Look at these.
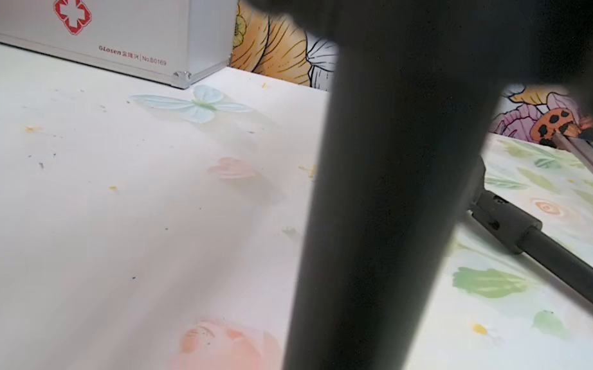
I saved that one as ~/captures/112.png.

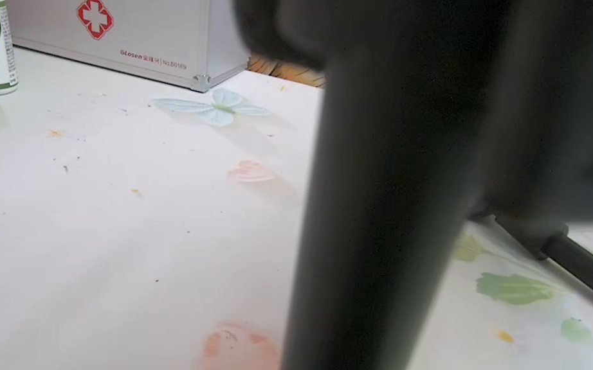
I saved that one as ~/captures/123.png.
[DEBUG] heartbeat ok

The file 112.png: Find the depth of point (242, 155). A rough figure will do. around 36 centimetres
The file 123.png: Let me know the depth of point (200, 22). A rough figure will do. around 45 centimetres
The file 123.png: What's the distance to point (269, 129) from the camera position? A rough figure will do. around 42 centimetres
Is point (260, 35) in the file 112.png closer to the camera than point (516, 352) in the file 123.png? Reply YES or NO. NO
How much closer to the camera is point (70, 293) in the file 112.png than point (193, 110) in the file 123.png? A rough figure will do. 24 centimetres
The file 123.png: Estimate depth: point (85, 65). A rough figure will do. around 49 centimetres
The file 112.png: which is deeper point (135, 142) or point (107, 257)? point (135, 142)
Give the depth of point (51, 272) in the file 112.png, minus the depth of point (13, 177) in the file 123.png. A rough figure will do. -7 centimetres
